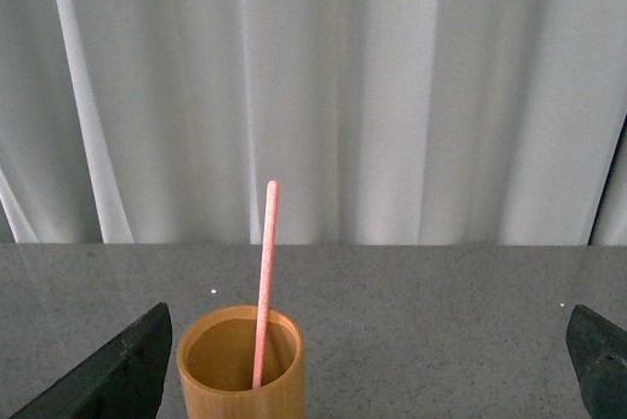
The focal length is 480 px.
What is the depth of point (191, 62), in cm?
55.0
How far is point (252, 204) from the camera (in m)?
0.61
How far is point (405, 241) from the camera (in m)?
0.63
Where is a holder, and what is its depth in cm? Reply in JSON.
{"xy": [241, 397], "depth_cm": 27.6}
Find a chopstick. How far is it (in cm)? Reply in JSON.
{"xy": [264, 277], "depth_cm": 32.2}
